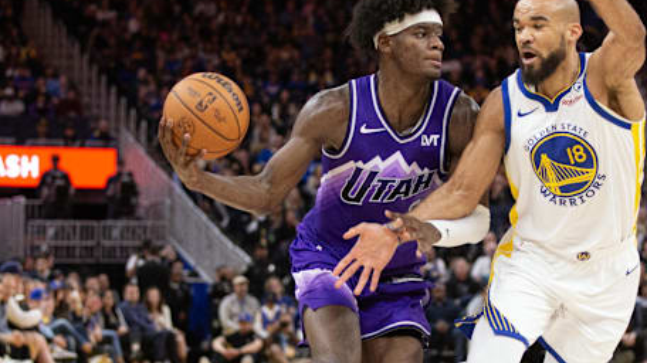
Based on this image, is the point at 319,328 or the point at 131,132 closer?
the point at 319,328

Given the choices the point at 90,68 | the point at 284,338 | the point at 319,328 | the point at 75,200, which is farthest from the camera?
the point at 90,68

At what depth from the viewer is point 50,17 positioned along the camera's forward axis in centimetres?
2580

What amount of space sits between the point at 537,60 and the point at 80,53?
66.8 ft

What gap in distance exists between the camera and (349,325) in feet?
17.8

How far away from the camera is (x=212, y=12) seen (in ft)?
86.9

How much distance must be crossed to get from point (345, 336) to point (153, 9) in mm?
21632

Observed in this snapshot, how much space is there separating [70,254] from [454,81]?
8637 mm

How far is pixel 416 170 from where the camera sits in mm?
5626

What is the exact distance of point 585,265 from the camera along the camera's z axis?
5452 millimetres

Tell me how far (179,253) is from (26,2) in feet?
30.3

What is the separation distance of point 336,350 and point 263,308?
1155cm

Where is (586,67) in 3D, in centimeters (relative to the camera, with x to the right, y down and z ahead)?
(117, -51, 543)

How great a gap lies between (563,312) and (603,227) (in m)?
0.43

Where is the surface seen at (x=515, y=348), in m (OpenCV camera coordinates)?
(0.84, 0.73, 5.34)

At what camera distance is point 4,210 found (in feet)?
65.2

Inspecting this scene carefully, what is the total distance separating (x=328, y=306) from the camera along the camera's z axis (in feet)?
17.9

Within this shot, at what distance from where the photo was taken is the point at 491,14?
2736 centimetres

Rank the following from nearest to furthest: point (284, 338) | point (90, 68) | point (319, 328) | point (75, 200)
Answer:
point (319, 328) < point (284, 338) < point (75, 200) < point (90, 68)

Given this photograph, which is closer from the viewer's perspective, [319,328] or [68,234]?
[319,328]

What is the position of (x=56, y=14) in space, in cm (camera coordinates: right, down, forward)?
(-559, -349, 2600)

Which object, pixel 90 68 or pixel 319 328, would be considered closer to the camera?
pixel 319 328

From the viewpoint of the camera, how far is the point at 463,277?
17160 mm
